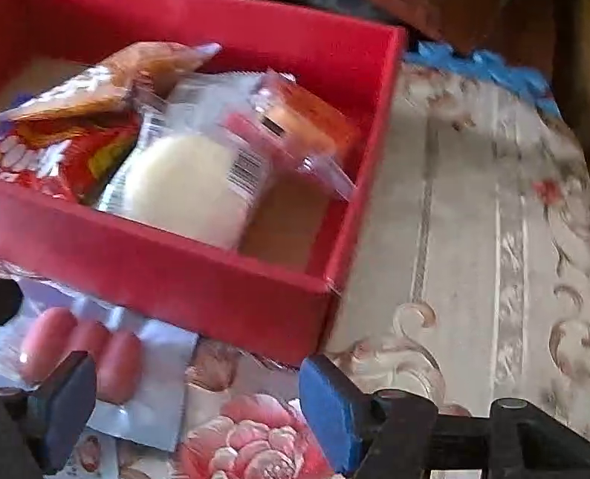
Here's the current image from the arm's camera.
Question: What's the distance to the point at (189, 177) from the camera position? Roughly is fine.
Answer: The camera is 9 in from the point at (189, 177).

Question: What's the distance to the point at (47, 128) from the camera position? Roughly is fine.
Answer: The camera is 11 in from the point at (47, 128).

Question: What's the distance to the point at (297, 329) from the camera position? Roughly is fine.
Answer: The camera is 8 in from the point at (297, 329).

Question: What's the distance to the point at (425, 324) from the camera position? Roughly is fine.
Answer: The camera is 10 in from the point at (425, 324).

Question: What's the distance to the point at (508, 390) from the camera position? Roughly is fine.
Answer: The camera is 10 in from the point at (508, 390).

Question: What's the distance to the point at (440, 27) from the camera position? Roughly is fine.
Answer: The camera is 16 in from the point at (440, 27).

